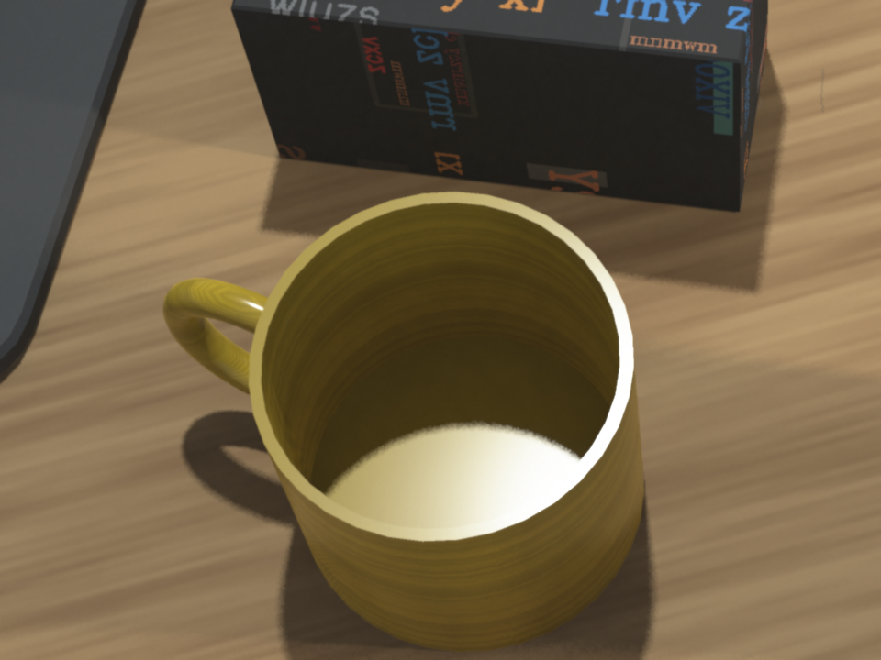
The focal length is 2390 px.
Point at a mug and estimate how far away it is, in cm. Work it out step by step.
Position in the image: (442, 413)
Edges: (339, 224), (582, 608)
Apparent size = sqrt((582 - 339)^2 + (608 - 224)^2) = 454 px
True size: about 11.9 cm
Distance from the camera = focal length * true size / apparent size = 2390 * 11.9 / 454 = 62.6 cm
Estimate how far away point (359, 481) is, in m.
0.637
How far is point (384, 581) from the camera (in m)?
0.580
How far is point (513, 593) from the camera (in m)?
0.584
